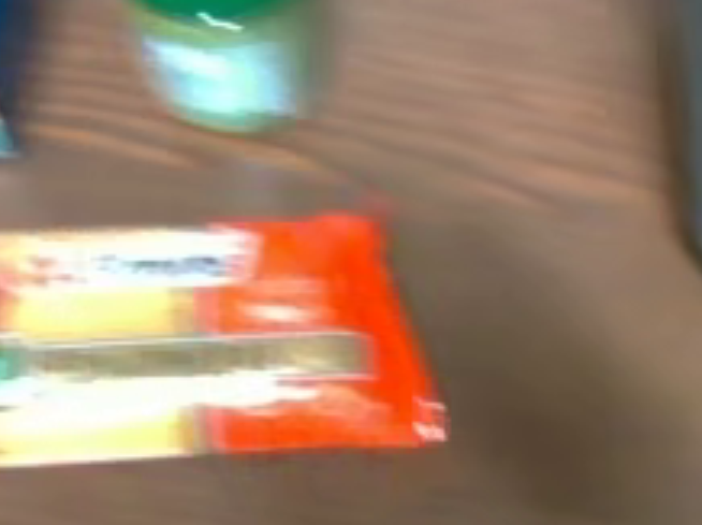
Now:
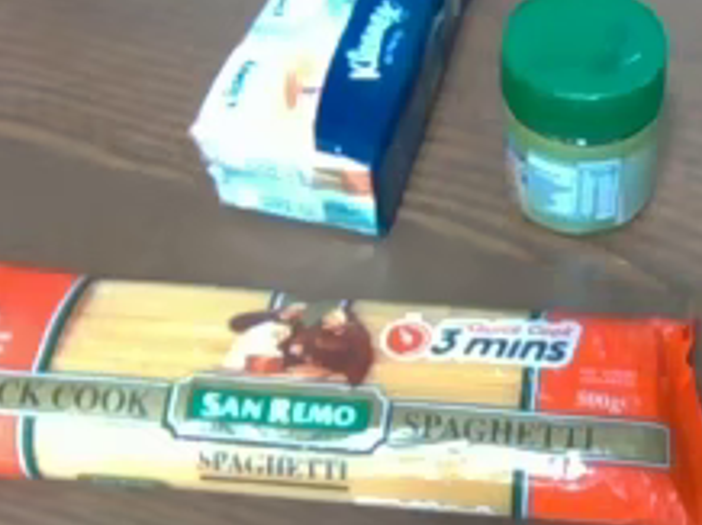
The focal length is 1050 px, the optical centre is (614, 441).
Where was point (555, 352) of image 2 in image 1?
[225, 267]
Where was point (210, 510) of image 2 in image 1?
out of view
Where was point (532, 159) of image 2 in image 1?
[167, 50]
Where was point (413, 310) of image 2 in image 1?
[49, 239]
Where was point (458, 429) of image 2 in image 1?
[118, 367]
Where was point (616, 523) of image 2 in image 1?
[318, 444]
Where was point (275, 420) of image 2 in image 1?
out of view
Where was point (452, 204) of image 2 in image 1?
[93, 112]
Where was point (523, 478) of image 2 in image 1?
[204, 411]
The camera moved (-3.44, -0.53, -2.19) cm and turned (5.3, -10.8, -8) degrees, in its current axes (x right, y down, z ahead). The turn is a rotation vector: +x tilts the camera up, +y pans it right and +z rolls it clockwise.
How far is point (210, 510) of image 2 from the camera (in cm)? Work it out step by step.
Match in image 1: out of view, so can't triangulate
Depth by eye ≈ 39.4 cm
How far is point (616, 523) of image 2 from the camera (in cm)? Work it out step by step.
Match in image 1: (318, 444)
Lens distortion: small
With the camera's turn undone = (318, 444) rotated by (-5.3, 10.8, 8) degrees = (518, 513)
Parallax in x = 518 - 616 = -98 px
Pixels from centre = 518 - 614 = -96 px
Depth = (focal length × move right - pixels from centre × move ahead) / parallax = (1050 × (-3.44) - (-96) × (-2.19)) / (-98) = (-3612 - 210.24) / (-98) = -3822.24 / (-98) = 39.0 cm
